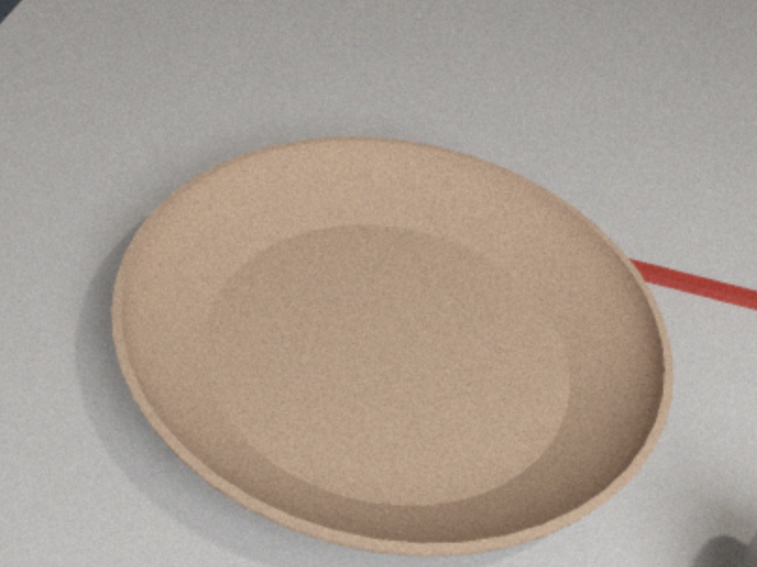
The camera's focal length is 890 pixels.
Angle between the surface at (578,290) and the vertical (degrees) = 56
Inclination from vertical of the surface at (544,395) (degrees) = 90
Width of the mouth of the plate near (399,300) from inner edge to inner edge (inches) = 10.3
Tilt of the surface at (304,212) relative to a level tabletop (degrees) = 30
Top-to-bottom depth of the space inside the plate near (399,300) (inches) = 1.3
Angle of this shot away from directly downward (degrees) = 46
